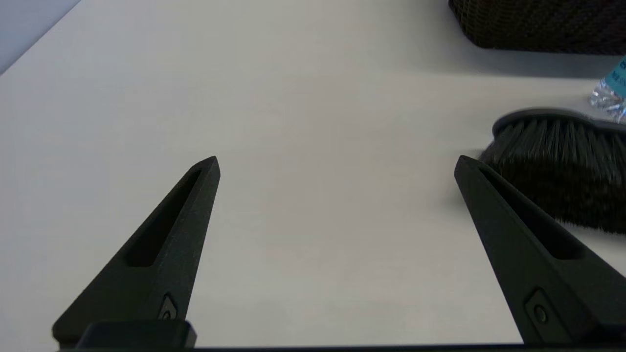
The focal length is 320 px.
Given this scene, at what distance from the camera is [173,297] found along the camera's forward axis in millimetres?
77

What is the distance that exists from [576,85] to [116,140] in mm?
458

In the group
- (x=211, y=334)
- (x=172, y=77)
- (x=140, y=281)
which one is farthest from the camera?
(x=172, y=77)

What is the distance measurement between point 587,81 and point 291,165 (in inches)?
13.21

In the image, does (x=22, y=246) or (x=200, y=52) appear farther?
(x=200, y=52)

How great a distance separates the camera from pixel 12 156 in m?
0.255

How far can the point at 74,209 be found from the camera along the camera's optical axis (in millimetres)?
226

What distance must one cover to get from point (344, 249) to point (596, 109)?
29.8 centimetres

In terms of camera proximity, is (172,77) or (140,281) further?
(172,77)

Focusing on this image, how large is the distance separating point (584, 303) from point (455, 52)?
367 mm

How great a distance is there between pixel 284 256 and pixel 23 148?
24.3 cm

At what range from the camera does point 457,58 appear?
0.359 metres

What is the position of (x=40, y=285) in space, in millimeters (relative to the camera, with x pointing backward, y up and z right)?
(-192, -65, -170)

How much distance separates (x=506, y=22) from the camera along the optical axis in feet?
1.106

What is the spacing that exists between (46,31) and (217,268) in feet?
1.306

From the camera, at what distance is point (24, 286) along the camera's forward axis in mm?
192

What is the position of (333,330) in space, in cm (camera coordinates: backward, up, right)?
(-18.0, -8.6, 0.9)

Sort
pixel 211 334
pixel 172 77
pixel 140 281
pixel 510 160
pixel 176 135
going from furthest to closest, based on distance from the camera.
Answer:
pixel 172 77 > pixel 176 135 > pixel 510 160 > pixel 211 334 > pixel 140 281

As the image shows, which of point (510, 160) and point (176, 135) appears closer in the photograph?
point (510, 160)

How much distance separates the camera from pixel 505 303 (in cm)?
19.1

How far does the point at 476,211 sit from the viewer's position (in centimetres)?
10.9

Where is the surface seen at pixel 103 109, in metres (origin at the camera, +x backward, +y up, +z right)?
(-0.293, 0.066, -0.201)

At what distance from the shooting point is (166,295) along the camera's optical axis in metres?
0.074
